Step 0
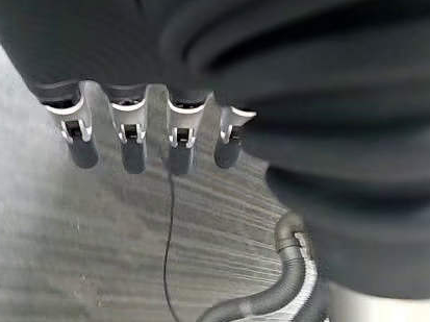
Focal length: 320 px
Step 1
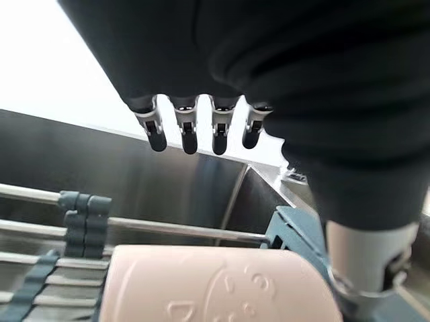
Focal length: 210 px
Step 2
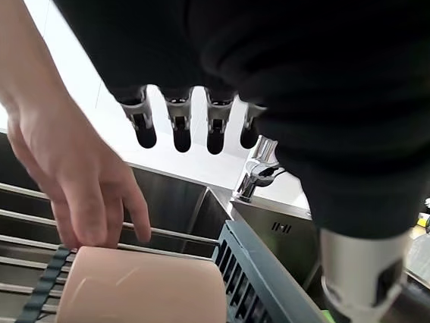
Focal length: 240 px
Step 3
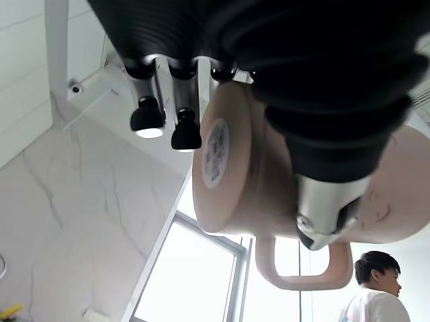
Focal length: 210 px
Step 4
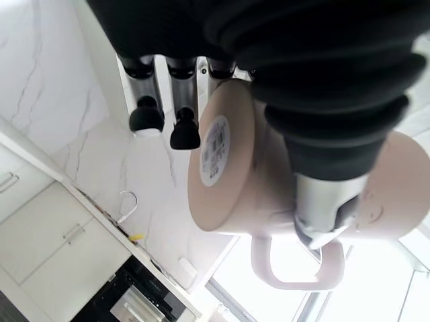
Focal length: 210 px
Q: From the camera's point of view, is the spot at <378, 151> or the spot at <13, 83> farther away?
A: spot at <13, 83>
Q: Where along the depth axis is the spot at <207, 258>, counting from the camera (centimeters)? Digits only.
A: 216.5
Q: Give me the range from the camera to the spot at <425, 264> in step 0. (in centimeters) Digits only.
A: 6.8
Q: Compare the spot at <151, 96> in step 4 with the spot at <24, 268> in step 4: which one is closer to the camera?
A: spot at <151, 96> in step 4
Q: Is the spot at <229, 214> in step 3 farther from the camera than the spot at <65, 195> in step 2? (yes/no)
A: no
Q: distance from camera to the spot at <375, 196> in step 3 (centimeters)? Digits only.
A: 11.0
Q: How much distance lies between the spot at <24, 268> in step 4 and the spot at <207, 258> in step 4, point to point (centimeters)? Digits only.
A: 142.4
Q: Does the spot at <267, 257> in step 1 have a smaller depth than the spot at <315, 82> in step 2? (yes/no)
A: no
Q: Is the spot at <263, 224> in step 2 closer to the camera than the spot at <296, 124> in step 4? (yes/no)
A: no
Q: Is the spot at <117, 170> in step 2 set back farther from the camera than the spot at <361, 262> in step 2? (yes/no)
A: yes
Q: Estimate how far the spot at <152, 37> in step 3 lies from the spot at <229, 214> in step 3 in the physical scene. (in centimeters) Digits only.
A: 7.4
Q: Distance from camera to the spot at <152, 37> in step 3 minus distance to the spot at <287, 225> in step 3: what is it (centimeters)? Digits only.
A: -2.7
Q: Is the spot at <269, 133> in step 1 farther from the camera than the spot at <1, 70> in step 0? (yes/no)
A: no
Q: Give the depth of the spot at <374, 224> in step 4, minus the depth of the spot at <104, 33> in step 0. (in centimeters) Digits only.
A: 3.9
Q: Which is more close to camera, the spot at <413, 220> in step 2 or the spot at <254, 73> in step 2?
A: spot at <254, 73> in step 2
